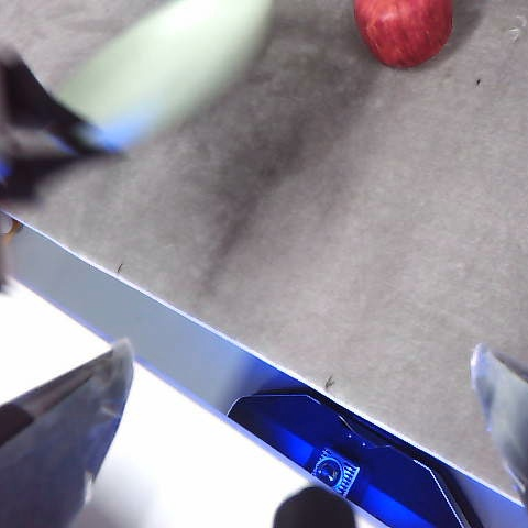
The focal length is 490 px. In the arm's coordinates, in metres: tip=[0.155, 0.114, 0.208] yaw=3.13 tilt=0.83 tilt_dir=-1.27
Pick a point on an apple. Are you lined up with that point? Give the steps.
Apple: at (404, 32)
Spot straight below the gripper: (408, 428)
Offset right in the image: about 0.026 m
Offset up in the image: about 0.261 m
Image right, in the arm's axes = (cos(yaw), sin(yaw)) = (cos(3.13), sin(3.13)) = (-1.000, 0.012)
Image up, in the arm's axes = (-sin(yaw), cos(yaw)) = (-0.012, -1.000)
Move = offset right * image right + offset up * image up = 0.026 * (-1.000, 0.012) + 0.261 * (-0.012, -1.000) = (-0.029, -0.261) m
New position = tip + move = (0.155, 0.114) + (-0.029, -0.261) = (0.126, -0.147) m
Distance to move = sqrt((-0.029)^2 + (-0.261)^2) = 0.263 m
Lined up (within 0.02 m)? 0.263 >= 0.02, so no
